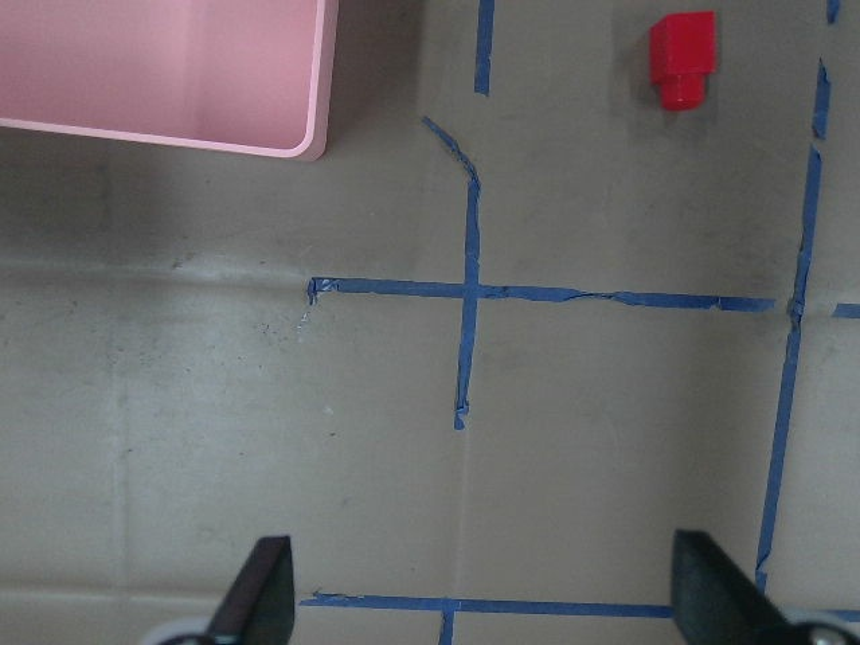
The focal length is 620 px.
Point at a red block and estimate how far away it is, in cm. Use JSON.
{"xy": [683, 54], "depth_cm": 39.5}
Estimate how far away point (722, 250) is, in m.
0.445
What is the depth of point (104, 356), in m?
0.446
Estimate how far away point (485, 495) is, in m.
0.466
